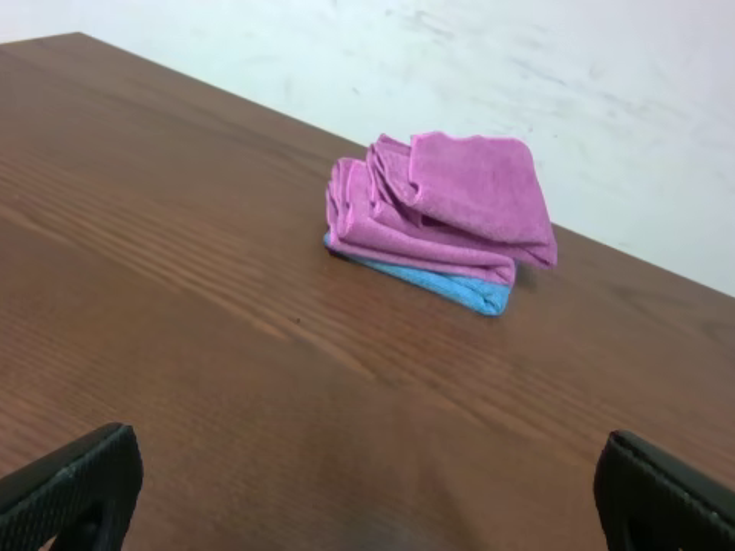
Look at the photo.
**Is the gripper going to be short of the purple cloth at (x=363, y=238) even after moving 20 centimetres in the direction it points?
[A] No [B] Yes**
B

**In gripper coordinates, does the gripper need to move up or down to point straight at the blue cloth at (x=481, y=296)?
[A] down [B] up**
A

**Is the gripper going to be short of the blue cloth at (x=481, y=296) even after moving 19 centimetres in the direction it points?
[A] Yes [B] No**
A

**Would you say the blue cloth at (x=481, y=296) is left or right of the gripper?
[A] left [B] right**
B

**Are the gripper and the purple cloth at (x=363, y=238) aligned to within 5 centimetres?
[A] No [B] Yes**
A

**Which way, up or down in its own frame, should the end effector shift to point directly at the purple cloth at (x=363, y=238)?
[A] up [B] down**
B

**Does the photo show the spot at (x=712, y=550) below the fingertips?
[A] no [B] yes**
B

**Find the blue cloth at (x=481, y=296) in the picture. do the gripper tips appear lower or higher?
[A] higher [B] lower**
B

